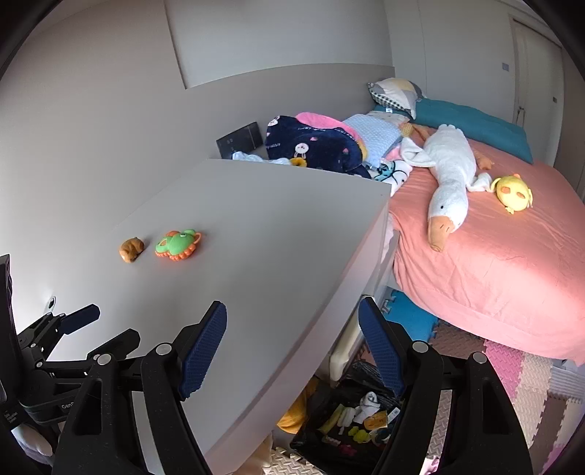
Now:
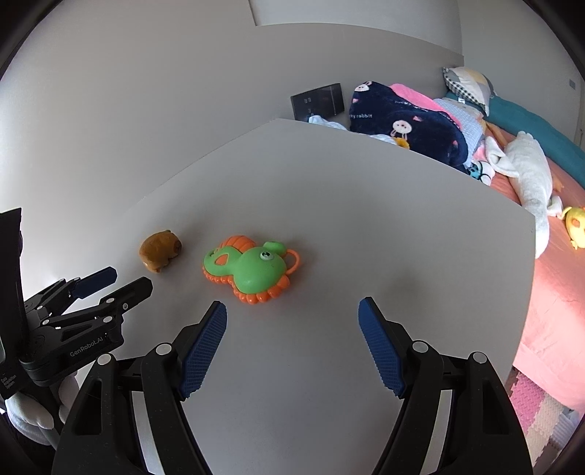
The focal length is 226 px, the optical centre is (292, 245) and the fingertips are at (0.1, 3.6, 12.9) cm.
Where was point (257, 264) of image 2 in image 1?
[179, 240]
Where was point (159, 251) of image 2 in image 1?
[131, 249]
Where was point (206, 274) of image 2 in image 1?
[156, 254]
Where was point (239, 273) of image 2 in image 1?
[171, 247]
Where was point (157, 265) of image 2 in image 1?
[130, 256]
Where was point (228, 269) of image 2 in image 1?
[167, 247]
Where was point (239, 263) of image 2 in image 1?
[171, 241]
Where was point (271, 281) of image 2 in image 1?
[185, 246]
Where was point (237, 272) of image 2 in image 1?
[170, 246]
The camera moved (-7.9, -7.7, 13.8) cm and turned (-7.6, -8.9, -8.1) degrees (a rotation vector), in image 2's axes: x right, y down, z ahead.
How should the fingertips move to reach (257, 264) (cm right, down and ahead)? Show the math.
Match in image 1: (179, 240)
Lens distortion: too large to triangulate
Estimated depth ≈ 15.2 cm
Right of the camera = (x − centre x) × depth / focal length = (257 − 292) × 15.2 / 226 = -2.4 cm
Down from the camera = (y − centre y) × depth / focal length = (264 − 245) × 15.2 / 226 = 1.3 cm
Offset = (right, down, depth) − fingertips = (-2.4, 1.3, 15.2) − (0.1, 3.6, 12.9) = (-2.5, -2.3, 2.3) cm
Would the fingertips close on that exact spot? no
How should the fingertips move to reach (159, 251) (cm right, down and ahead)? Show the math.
Match in image 1: (131, 249)
Lens distortion: too large to triangulate
Estimated depth ≈ 18.9 cm
Right of the camera ≈ -12.8 cm
Down from the camera ≈ 0.6 cm
Offset = (right, down, depth) − fingertips = (-12.8, 0.6, 18.9) − (0.1, 3.6, 12.9) = (-12.9, -3.0, 6.0) cm
Would the fingertips close on that exact spot? no
